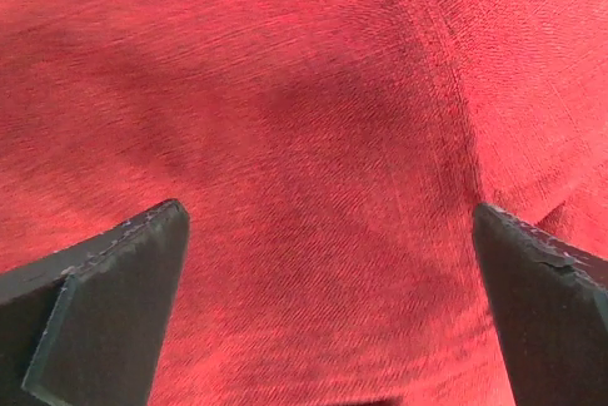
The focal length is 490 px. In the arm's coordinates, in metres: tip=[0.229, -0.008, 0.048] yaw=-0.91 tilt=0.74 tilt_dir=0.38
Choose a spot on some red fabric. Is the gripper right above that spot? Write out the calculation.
Red fabric: at (335, 49)
Where the gripper would land: (327, 211)
Gap right in the picture ≈ 0.001 m
Gap up in the picture ≈ 0.051 m
Picture right, in the arm's axes = (cos(yaw), sin(yaw)) = (cos(-0.91), sin(-0.91)) = (0.614, -0.790)
Picture up, in the arm's axes = (-sin(yaw), cos(yaw)) = (0.790, 0.614)
Move = gap right × picture right + gap up × picture up = 0.001 × (0.614, -0.790) + 0.051 × (0.790, 0.614) = (0.041, 0.031) m
Goal = tip + move = (0.229, -0.008) + (0.041, 0.031) = (0.270, 0.023) m
Distance to move = √(0.041² + 0.031²) = 0.051 m
Lined up (within 0.02 m)? 0.051 ≥ 0.02, so no
